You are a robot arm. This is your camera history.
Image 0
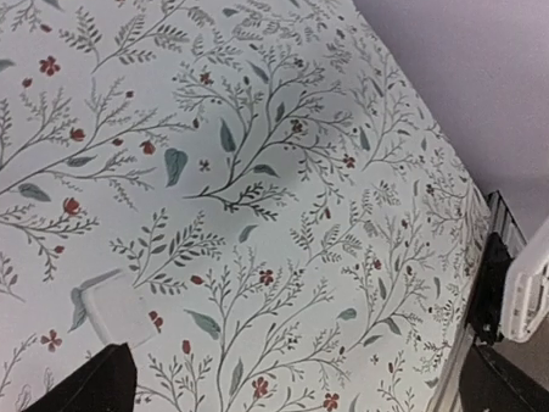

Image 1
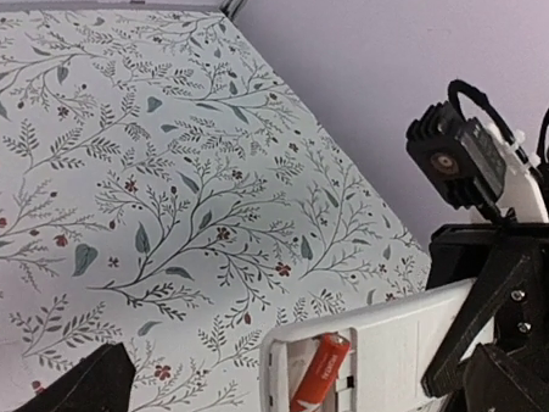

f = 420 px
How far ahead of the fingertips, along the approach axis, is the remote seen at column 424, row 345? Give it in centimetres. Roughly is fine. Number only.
5

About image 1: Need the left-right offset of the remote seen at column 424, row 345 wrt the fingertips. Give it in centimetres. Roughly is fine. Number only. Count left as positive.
-5

